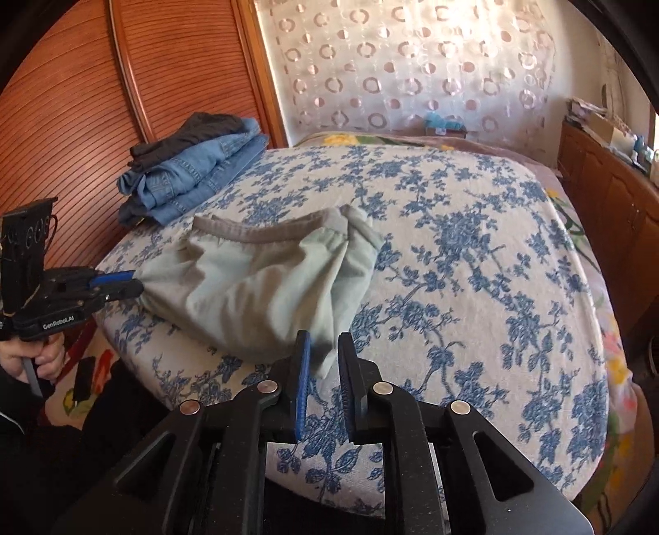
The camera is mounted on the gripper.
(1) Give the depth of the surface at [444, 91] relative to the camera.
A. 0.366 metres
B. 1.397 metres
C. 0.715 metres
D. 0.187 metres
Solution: B
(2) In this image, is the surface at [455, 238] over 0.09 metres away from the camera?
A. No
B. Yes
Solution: B
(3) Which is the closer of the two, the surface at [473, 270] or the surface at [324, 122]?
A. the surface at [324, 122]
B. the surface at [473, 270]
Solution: B
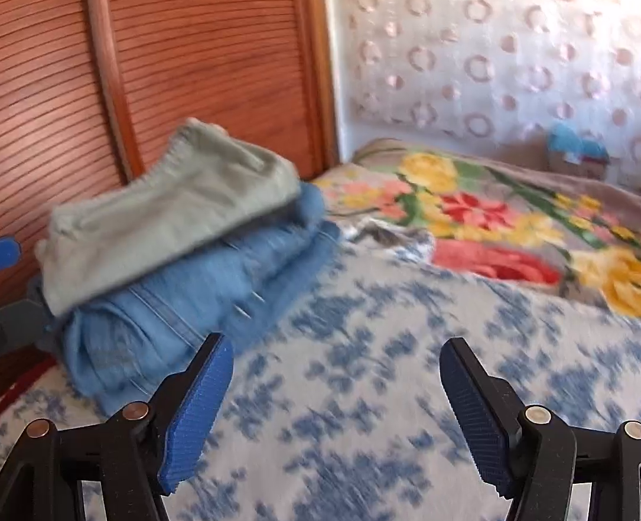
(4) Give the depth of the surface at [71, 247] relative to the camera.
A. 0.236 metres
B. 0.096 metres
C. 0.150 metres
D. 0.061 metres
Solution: A
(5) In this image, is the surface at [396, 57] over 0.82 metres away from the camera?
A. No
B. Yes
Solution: B
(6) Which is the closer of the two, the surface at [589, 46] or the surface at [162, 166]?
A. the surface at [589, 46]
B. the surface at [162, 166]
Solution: B
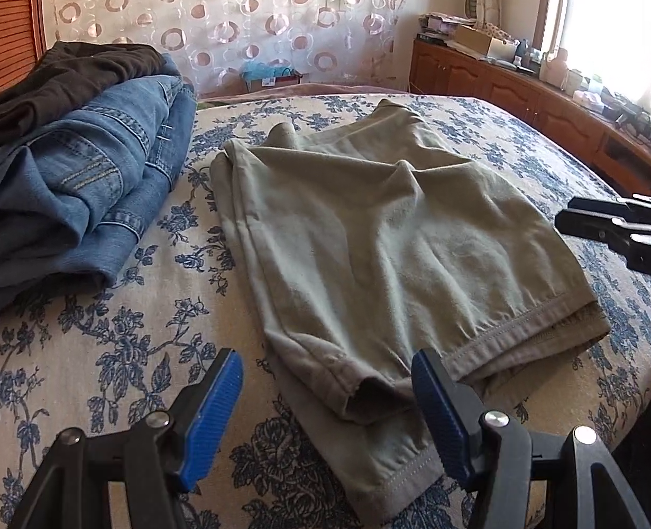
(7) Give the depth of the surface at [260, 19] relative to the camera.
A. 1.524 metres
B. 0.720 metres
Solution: A
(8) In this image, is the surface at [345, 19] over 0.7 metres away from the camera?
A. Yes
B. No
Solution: A
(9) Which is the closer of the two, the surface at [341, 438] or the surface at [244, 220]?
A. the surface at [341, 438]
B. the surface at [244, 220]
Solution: A
